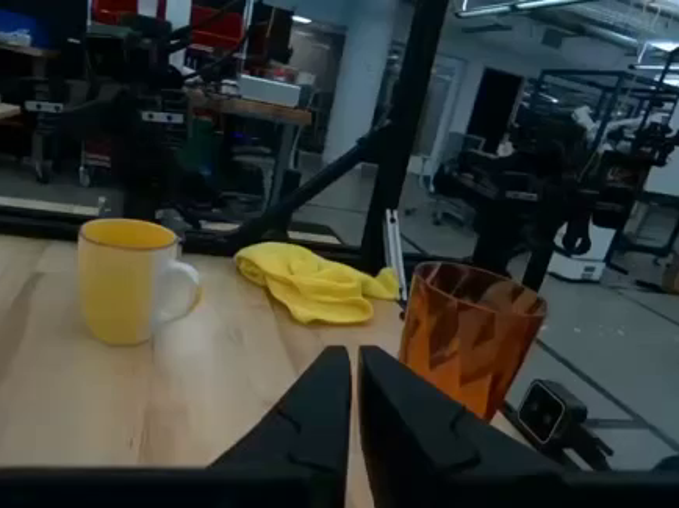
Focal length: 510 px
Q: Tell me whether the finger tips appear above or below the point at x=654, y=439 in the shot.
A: above
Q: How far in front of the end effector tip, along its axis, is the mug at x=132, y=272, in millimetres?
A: 321
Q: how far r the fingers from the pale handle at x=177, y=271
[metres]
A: 0.386
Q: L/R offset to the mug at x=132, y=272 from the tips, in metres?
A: 0.170 to the left
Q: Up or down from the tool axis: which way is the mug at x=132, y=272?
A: down
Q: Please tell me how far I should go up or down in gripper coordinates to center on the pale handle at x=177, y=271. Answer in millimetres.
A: 91 down
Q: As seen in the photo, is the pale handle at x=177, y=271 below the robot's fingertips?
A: no
